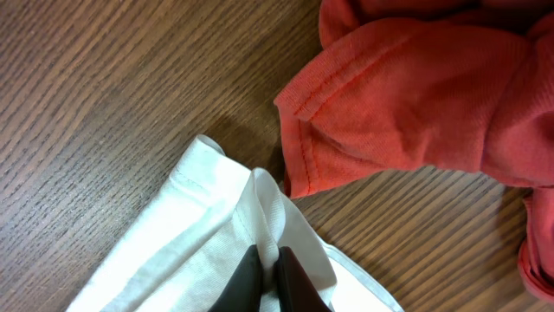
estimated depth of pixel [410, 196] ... 5.8 inches
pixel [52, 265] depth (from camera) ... 5.9 inches
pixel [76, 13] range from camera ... 4.5 inches
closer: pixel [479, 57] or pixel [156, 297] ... Pixel [479, 57]
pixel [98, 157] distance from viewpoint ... 5.2 inches
